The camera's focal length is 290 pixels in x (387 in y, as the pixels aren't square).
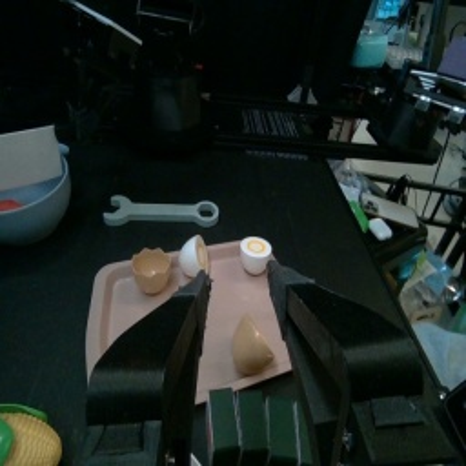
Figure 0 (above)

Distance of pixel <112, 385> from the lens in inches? 2.7 inches.
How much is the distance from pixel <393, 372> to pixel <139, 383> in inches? 2.5 inches.
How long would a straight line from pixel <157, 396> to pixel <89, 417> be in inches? 0.7 inches.
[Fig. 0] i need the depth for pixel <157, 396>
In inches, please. 2.7 inches.
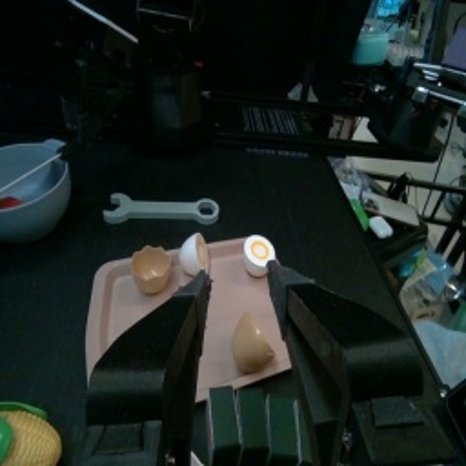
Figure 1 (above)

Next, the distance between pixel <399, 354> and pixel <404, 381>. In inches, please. 0.2 inches.
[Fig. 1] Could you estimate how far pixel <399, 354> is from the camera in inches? 2.9 inches.
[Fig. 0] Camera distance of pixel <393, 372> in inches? 2.8 inches.
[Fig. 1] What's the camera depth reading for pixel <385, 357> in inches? 2.8 inches.
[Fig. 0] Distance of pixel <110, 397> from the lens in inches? 2.7 inches.
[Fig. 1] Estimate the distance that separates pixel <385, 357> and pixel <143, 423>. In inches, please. 2.4 inches.
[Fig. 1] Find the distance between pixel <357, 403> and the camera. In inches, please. 2.8 inches.
